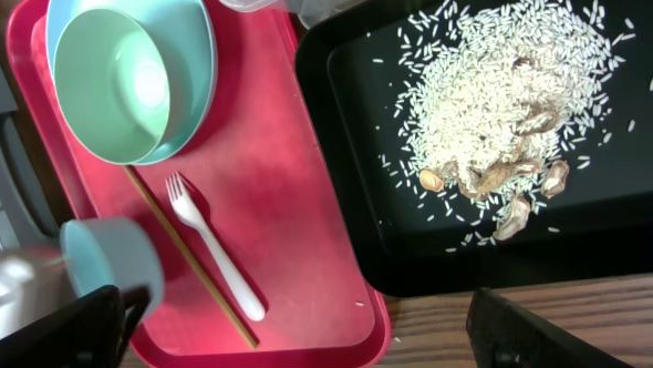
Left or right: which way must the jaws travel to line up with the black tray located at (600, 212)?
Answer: right
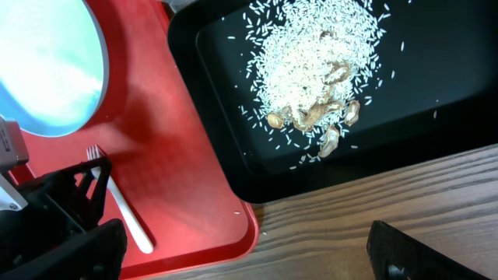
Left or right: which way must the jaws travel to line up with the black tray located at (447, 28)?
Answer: right
